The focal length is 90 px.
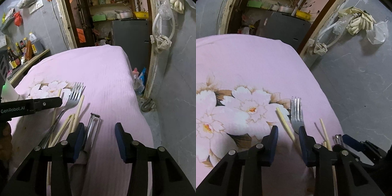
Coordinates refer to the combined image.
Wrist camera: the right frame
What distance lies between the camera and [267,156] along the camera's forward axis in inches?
2.46

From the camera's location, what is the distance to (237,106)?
112mm

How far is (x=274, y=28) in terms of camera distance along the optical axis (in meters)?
0.770

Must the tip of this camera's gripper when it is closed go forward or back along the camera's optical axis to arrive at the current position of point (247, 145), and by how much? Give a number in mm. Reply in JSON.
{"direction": "back", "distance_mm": 40}

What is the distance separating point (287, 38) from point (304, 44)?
317 mm

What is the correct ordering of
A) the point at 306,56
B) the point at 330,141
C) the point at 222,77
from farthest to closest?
the point at 306,56
the point at 330,141
the point at 222,77

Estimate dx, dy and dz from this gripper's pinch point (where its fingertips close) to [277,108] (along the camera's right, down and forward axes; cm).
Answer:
(-1.9, -2.8, 2.0)

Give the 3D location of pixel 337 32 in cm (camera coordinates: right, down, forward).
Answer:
(31.4, -47.0, 48.3)

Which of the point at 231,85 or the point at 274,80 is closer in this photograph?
the point at 231,85

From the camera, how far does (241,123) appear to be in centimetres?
10.1

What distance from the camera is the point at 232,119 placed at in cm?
9.8

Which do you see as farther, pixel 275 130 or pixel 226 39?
pixel 226 39

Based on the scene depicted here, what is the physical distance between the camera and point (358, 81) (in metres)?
0.500

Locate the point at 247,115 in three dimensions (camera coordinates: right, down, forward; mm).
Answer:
(-63, 23, 113)

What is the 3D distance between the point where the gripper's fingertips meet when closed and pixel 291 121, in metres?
0.020

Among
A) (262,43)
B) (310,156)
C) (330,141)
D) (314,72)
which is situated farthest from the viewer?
(314,72)

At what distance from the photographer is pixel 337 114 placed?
0.641 meters

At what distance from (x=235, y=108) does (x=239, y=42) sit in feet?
0.741

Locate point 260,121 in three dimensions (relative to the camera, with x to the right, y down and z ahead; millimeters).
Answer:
(-46, 32, 118)

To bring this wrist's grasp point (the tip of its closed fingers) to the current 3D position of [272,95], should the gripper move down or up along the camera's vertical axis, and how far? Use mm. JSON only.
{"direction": "up", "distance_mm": 50}

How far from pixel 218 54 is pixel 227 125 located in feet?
0.576

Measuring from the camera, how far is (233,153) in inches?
2.17

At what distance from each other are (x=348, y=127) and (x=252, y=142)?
2.152 ft

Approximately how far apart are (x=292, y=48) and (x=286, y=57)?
0.111 metres

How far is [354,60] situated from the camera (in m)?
0.512

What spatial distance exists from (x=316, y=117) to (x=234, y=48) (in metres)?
0.264

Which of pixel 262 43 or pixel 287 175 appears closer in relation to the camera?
pixel 287 175
